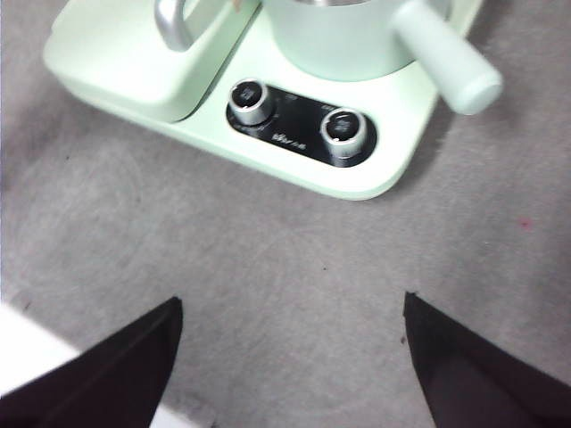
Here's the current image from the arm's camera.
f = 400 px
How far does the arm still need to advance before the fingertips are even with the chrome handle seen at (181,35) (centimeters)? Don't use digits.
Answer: Twenty-five centimetres
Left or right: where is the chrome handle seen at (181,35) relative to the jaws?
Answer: Left
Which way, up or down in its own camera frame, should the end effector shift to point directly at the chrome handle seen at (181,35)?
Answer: Up
